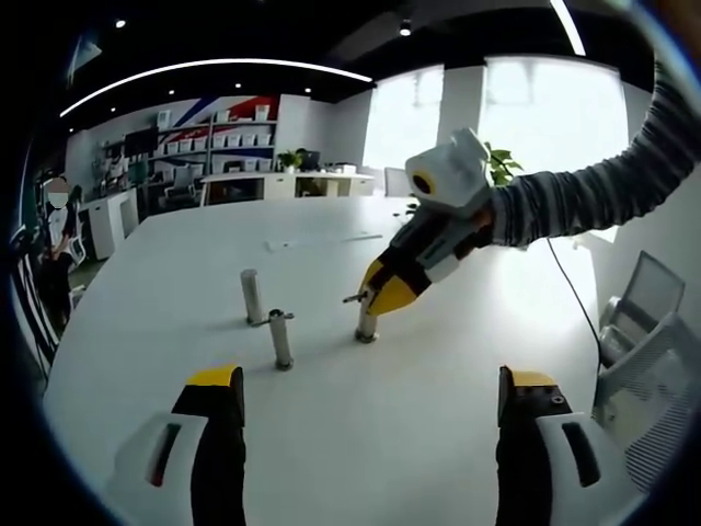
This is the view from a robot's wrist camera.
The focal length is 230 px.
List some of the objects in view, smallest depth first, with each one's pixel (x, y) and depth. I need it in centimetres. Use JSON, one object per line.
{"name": "white office chair", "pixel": [397, 181], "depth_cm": 170.9}
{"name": "white cabinet", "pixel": [276, 186], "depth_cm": 261.3}
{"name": "green potted plant", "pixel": [290, 160], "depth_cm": 296.7}
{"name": "white storage bin", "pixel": [222, 116], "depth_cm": 343.7}
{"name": "white storage bin", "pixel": [218, 140], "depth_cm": 358.5}
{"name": "white storage bin", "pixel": [233, 140], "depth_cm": 378.1}
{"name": "white storage bin", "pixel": [262, 112], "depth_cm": 388.6}
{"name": "white storage bin", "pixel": [263, 139], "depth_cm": 416.8}
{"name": "white storage bin", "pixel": [250, 164], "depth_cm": 425.1}
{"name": "white storage bin", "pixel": [264, 164], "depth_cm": 443.5}

